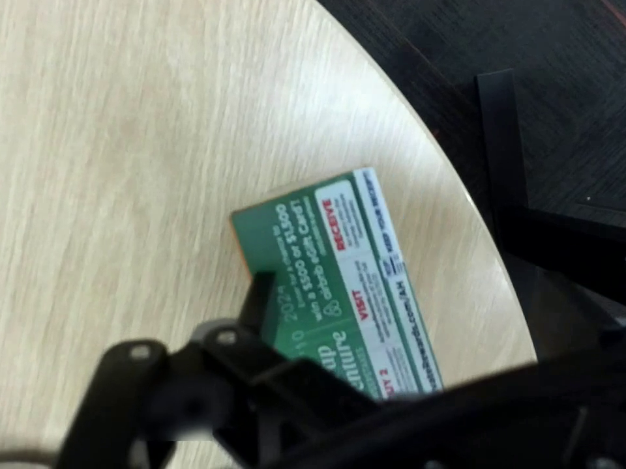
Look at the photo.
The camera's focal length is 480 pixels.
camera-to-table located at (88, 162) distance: 10.7 inches
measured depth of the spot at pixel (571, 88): 38.8 inches
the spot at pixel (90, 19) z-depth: 10.3 inches
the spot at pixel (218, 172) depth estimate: 10.8 inches
